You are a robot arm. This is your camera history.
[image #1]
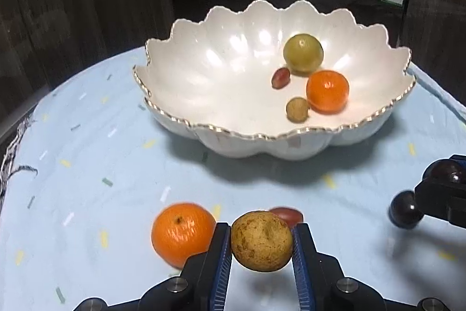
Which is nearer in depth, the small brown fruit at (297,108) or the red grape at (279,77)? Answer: the small brown fruit
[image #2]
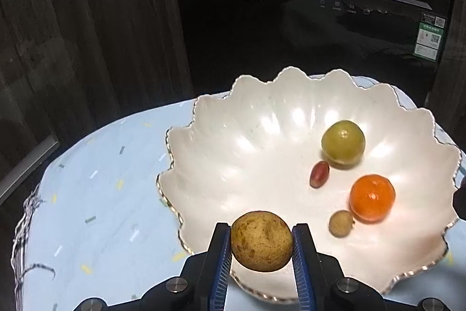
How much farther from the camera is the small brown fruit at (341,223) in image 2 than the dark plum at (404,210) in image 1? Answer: 0.048m
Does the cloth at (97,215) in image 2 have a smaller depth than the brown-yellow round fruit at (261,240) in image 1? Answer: no
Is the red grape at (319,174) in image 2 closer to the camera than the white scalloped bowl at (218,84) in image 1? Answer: yes
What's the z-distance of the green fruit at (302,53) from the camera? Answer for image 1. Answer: approximately 0.309m
